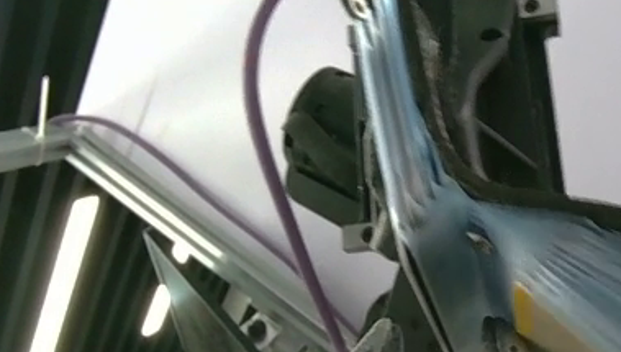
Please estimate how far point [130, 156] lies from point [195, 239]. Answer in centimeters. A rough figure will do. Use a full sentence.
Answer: Point [130, 156] and point [195, 239] sit about 14 cm from each other.
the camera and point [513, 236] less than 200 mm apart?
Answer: Yes.
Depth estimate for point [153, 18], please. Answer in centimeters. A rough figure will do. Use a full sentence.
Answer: The z-distance from the camera to point [153, 18] is 85 cm.
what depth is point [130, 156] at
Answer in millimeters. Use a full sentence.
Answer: Point [130, 156] has a depth from the camera of 909 mm.
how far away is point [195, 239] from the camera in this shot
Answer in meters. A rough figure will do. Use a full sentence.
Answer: The depth of point [195, 239] is 0.84 m.
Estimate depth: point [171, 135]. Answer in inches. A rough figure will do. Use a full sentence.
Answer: The range from the camera to point [171, 135] is 34 in.
